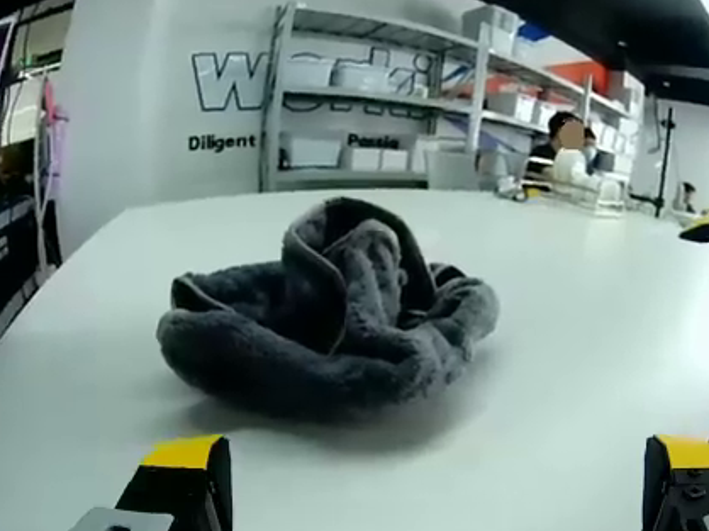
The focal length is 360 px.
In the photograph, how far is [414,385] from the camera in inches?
7.65

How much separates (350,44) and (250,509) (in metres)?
3.137

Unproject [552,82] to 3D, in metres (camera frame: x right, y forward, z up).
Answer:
(1.880, 2.908, 1.920)

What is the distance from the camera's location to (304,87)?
2.094 meters

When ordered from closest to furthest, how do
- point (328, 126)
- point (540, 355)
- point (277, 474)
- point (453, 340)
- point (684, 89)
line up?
point (277, 474), point (453, 340), point (540, 355), point (328, 126), point (684, 89)

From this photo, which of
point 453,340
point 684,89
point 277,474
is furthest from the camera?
point 684,89

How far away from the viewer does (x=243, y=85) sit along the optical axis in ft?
7.921

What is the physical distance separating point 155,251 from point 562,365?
0.620 metres

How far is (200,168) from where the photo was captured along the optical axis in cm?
248.7

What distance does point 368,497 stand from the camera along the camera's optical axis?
167mm

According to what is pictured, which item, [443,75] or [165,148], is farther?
[443,75]

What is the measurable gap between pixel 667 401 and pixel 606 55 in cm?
527.9

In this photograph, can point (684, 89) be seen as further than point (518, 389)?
Yes

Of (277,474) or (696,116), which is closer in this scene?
(277,474)

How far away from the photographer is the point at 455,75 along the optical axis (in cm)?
300.1

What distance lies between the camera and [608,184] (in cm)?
110.9

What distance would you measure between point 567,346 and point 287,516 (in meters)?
0.298

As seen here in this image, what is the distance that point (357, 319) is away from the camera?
219mm

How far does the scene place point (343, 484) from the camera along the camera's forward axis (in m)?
0.177

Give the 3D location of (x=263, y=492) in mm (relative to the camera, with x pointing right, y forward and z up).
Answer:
(-58, 168, -123)

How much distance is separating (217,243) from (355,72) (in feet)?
7.379

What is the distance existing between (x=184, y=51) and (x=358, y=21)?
130.0 cm

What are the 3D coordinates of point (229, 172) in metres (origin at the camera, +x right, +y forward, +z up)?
(-0.980, 2.593, 0.706)
